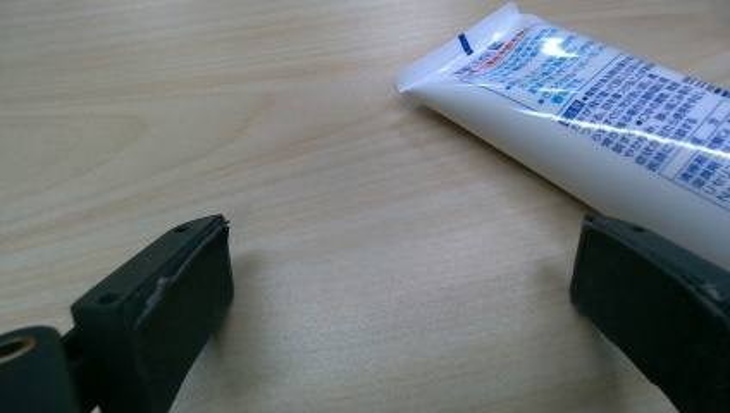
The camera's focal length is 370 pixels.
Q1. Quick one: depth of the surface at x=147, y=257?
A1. Approximately 67 mm

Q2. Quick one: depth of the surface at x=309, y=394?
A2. Approximately 88 mm

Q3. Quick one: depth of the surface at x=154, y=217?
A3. Approximately 108 mm

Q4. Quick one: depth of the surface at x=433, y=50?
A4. Approximately 140 mm

